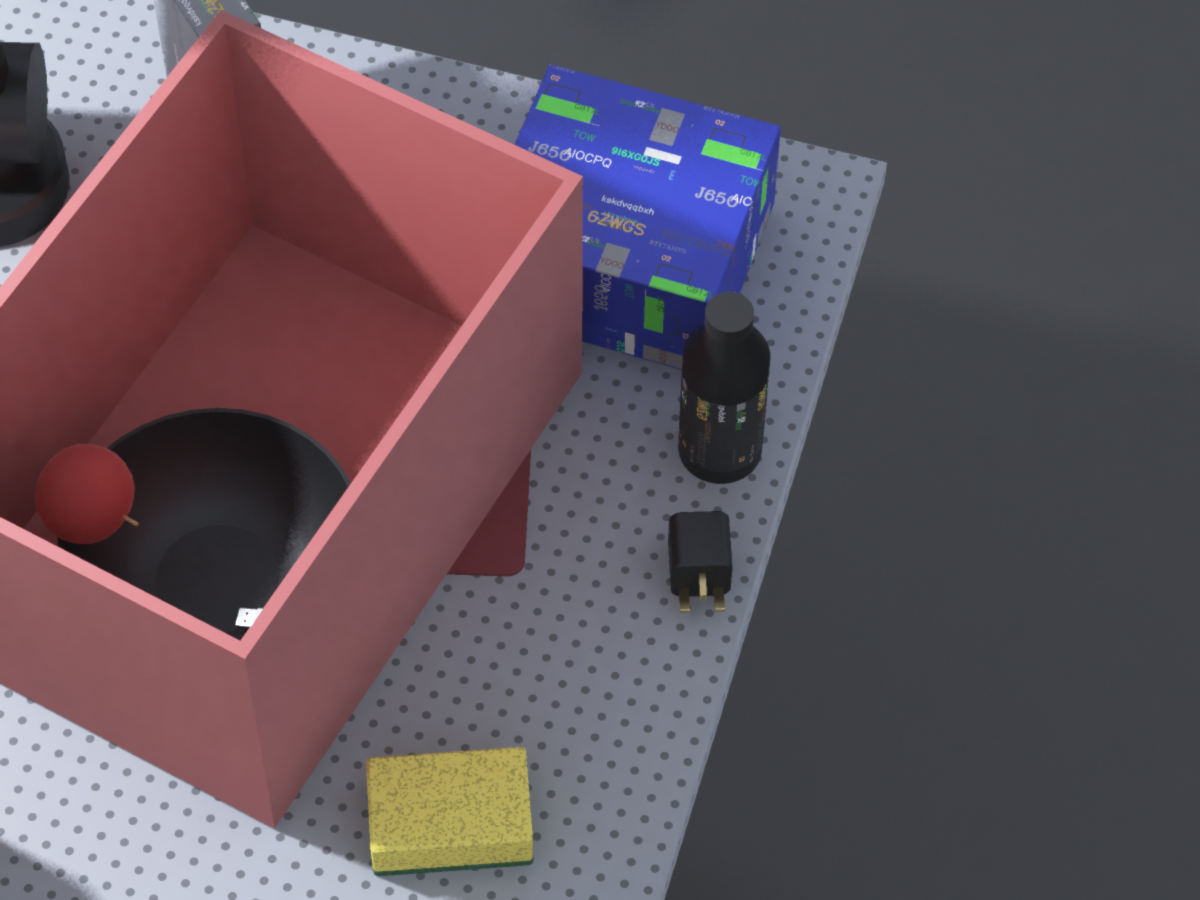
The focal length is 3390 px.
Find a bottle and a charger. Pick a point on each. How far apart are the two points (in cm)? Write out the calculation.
Bottle: at (724, 392), depth: about 210.6 cm
Charger: at (700, 557), depth: about 212.3 cm
Offset across the image: about 10.4 cm
Depth offset = 212.3 - 210.6 = 1.7 cm
Total distance = sqrt(offset across the image^2 + depth offset^2) = sqrt(10.4^2 + 1.7^2) = 10.5 cm
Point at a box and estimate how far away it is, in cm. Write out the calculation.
Position in the image: (655, 204)
Edges: (597, 345), (665, 95)
Size in the image = sqrt((665 - 597)^2 + (345 - 95)^2) = 259 px
Actual size: about 17.2 cm
Distance = focal length * actual size / size in the image = 3390 * 17.2 / 259 = 225.1 cm
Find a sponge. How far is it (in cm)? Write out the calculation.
Position in the image: (449, 811)
Edges: (369, 817), (529, 805)
Size in the image = sqrt((529 - 369)^2 + (817 - 805)^2) = 160 px
Actual size: about 9.7 cm
Distance = focal length * actual size / size in the image = 3390 * 9.7 / 160 = 205.5 cm
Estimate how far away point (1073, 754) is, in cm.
284.9
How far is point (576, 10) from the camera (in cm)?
326.2
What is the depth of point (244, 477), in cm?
217.1
